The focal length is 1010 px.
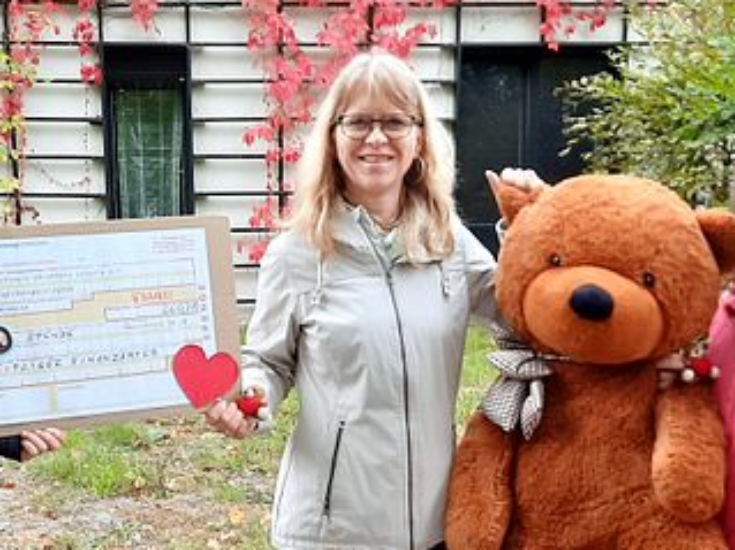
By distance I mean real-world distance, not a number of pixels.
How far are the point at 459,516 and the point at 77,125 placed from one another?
7318 mm

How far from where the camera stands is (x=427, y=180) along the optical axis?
7.38ft

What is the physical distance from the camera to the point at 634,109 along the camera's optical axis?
7.74 meters

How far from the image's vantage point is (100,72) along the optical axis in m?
8.57

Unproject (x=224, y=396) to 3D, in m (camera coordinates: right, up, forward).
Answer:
(-0.31, -0.27, 2.19)

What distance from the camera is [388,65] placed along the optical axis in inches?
85.5

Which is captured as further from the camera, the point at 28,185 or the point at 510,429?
the point at 28,185

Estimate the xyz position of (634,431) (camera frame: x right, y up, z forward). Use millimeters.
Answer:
(531, -317, 2103)

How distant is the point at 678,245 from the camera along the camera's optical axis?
2068 millimetres

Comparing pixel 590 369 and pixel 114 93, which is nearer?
pixel 590 369

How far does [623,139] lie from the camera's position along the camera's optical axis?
8.17m

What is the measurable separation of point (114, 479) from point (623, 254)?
3720 mm

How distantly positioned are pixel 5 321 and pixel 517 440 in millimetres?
1111

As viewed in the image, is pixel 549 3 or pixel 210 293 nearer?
pixel 210 293

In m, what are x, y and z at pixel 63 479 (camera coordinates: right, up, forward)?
(-1.62, -1.09, 5.24)

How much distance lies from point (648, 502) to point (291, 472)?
73 cm

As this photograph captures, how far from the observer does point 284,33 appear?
8704 mm

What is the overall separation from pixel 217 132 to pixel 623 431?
23.6 feet

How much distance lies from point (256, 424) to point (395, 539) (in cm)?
39

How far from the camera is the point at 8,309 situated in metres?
2.06

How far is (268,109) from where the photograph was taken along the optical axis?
8.91 metres
